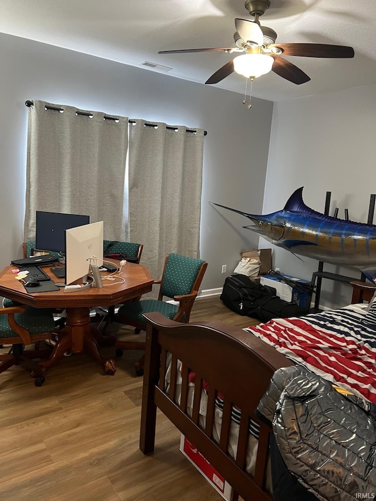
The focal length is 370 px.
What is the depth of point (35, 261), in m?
2.967
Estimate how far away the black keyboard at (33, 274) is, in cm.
269.7
